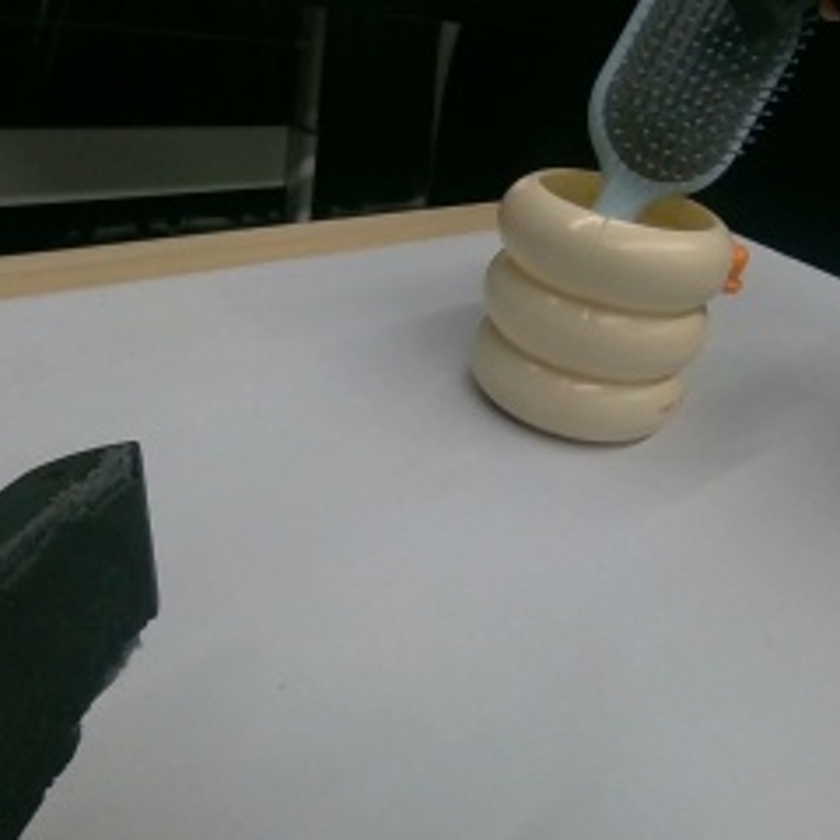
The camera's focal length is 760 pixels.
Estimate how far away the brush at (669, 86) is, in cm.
32.1
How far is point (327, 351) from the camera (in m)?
0.370
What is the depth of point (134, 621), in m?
0.081
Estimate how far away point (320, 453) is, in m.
0.303
